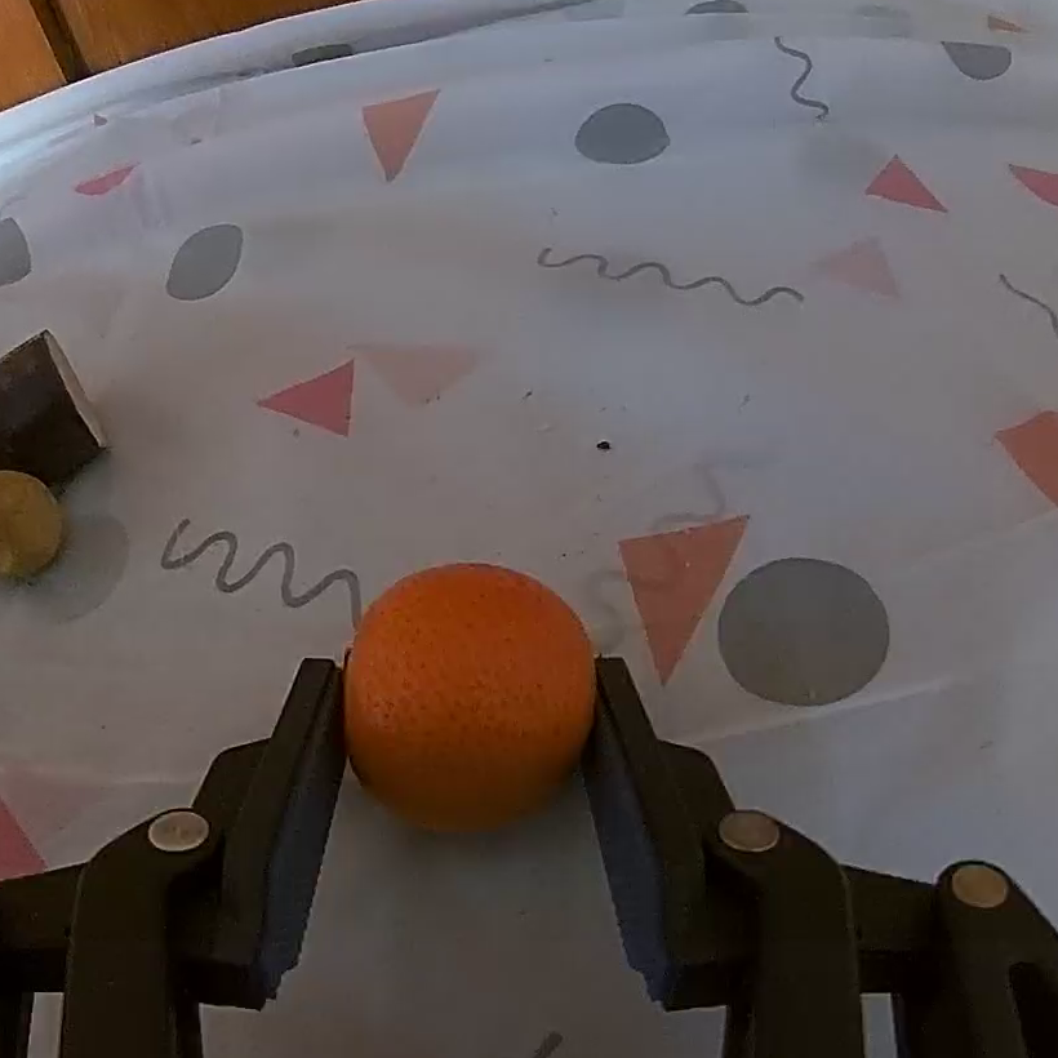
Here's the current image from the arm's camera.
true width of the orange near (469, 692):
0.033 m.
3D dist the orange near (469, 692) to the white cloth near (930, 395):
0.124 m.
